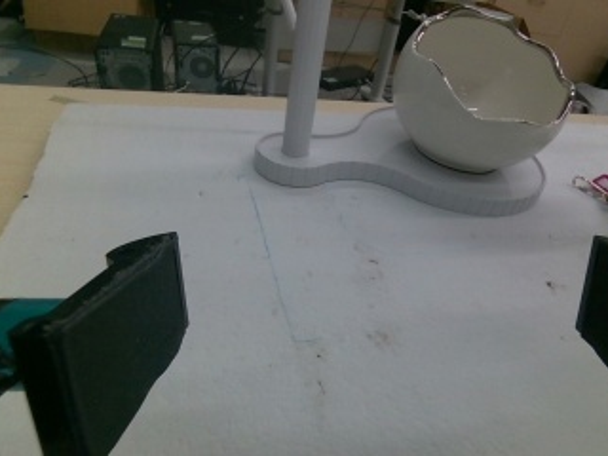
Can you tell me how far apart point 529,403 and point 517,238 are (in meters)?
0.134

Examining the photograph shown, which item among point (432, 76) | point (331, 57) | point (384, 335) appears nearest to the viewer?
point (384, 335)

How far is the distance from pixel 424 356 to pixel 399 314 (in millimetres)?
27

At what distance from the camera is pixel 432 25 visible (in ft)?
1.019

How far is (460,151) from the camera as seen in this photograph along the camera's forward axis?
0.954ft

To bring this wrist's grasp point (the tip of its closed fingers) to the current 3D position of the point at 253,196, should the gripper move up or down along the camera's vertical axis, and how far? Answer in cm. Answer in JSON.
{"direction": "up", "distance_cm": 2.9}

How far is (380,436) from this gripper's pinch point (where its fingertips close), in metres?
0.094

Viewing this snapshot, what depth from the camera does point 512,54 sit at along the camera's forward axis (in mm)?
330

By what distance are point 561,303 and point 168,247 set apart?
0.242 meters

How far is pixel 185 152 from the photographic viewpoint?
1.031 feet

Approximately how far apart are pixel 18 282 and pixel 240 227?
11.2 centimetres

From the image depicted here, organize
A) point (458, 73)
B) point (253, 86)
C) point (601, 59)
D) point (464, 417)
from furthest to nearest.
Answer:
point (601, 59)
point (253, 86)
point (458, 73)
point (464, 417)

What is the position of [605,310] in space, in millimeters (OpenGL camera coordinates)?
(60, -17, -77)

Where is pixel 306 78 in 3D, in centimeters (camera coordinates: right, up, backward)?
(0.2, 9.7, -26.7)

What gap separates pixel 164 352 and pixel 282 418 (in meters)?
0.101

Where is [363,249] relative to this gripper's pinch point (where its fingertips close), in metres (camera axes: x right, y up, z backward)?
(0.018, -0.006, -0.140)

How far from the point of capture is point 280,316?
0.677 feet

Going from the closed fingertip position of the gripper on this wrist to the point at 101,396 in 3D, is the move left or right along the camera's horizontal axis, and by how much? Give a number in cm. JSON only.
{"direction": "left", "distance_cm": 5.0}

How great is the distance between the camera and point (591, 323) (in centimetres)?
8.1

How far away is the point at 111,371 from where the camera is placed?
0.218 feet

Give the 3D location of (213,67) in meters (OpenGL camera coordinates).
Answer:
(-0.331, 0.596, -1.561)

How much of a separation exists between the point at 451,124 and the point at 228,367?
0.212 meters

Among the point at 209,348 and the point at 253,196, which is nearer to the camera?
the point at 209,348

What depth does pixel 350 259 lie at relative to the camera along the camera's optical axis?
24.5cm

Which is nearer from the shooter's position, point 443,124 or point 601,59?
point 443,124

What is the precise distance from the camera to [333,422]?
167 mm

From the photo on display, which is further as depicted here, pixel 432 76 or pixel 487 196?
pixel 487 196
